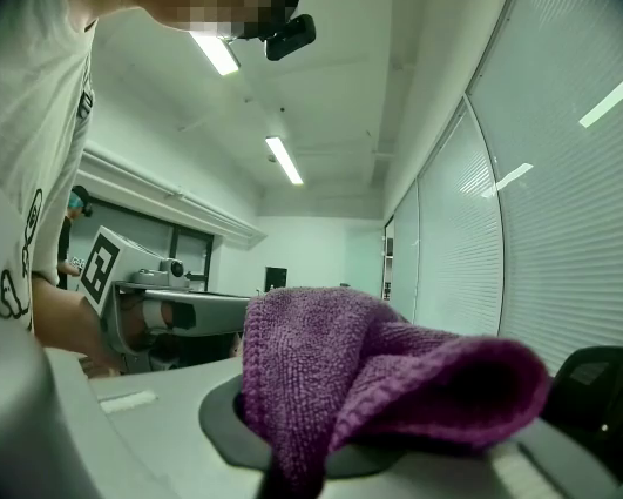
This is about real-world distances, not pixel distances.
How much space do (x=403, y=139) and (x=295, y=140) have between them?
68.46 inches

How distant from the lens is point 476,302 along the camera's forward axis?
0.708 metres

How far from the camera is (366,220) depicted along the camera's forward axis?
3.797 meters

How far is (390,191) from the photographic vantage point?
306.0 centimetres

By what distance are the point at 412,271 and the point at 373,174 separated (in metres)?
2.611

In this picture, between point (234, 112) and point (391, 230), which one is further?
point (391, 230)

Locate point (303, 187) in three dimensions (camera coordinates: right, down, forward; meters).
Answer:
(-0.207, -1.528, 4.229)

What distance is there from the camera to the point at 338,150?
288.3cm

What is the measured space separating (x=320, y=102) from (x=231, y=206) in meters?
2.542

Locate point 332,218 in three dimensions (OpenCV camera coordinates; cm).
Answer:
(47.6, -69.6, 396.7)

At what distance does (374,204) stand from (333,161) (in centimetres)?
133.1

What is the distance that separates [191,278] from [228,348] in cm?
378.5

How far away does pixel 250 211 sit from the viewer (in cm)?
413.0

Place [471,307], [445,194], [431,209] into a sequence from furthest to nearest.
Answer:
[431,209]
[445,194]
[471,307]

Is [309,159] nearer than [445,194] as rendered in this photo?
No

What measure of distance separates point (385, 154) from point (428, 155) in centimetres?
120.1

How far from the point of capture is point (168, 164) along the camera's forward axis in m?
2.027

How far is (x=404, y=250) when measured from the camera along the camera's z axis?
218.2cm

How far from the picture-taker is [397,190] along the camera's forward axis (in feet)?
8.398

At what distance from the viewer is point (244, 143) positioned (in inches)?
110.86

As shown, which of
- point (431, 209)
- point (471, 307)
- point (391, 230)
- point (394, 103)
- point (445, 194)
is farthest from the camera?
point (391, 230)

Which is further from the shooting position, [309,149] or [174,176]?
[309,149]

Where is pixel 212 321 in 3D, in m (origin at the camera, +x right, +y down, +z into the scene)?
(-0.080, 0.057, 0.127)
